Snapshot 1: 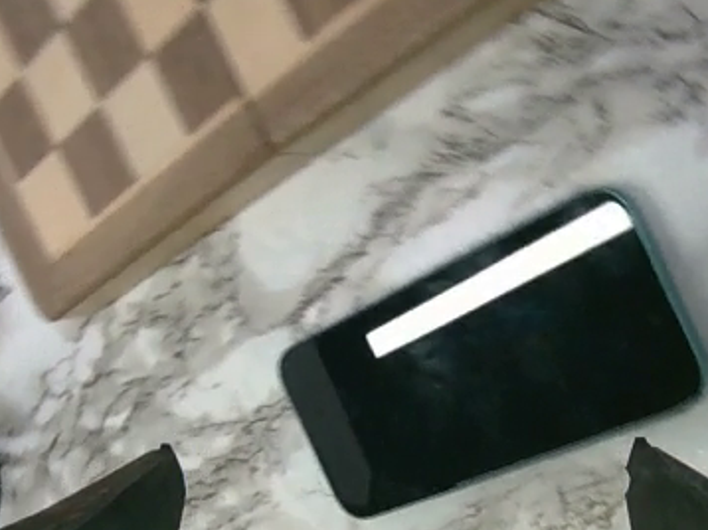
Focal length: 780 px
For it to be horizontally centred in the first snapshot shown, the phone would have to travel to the left.
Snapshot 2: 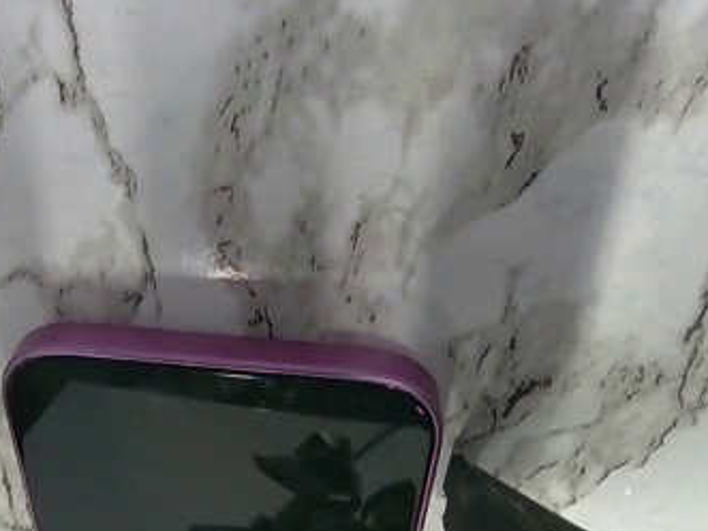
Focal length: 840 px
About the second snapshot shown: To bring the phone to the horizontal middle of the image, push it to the right.
